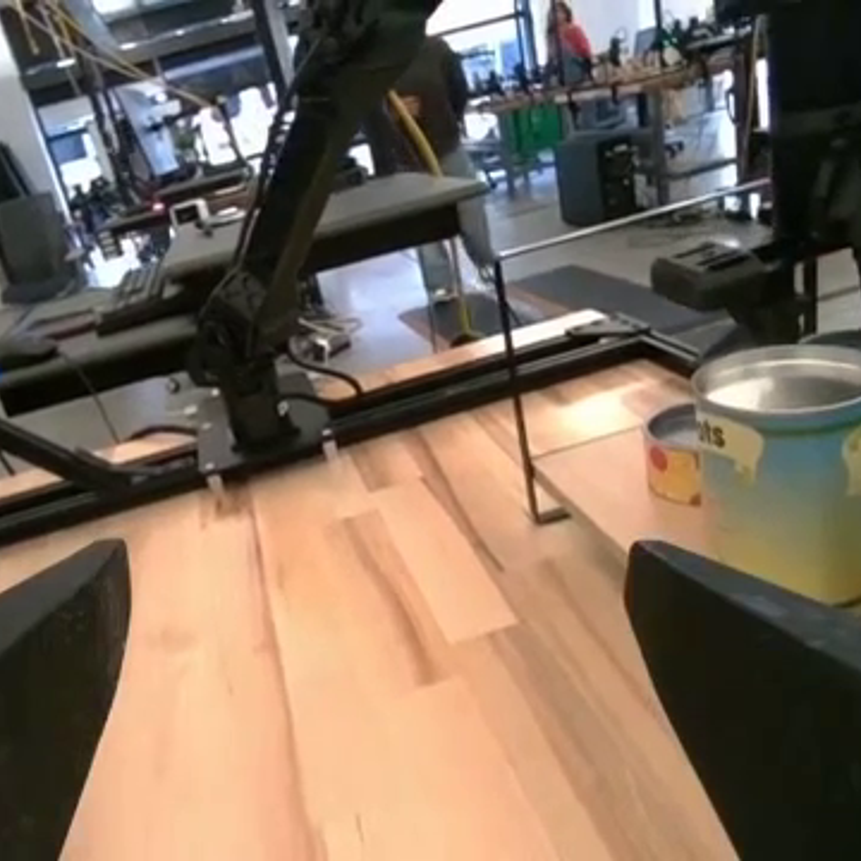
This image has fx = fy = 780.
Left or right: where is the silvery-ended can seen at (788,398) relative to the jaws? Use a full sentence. Compared with the jaws, the silvery-ended can seen at (788,398) is off to the right.
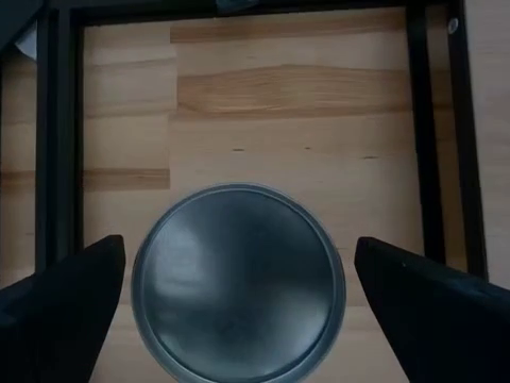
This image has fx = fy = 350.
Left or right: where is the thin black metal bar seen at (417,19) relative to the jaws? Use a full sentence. Compared with the jaws, the thin black metal bar seen at (417,19) is off to the right.
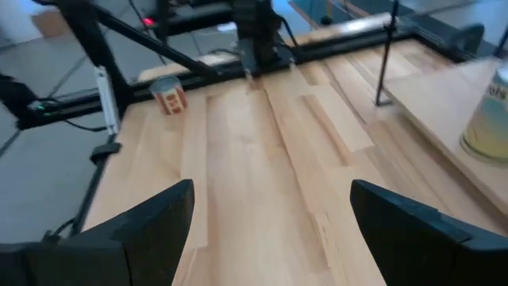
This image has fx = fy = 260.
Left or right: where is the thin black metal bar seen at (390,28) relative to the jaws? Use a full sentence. Compared with the jaws, the thin black metal bar seen at (390,28) is off to the right.
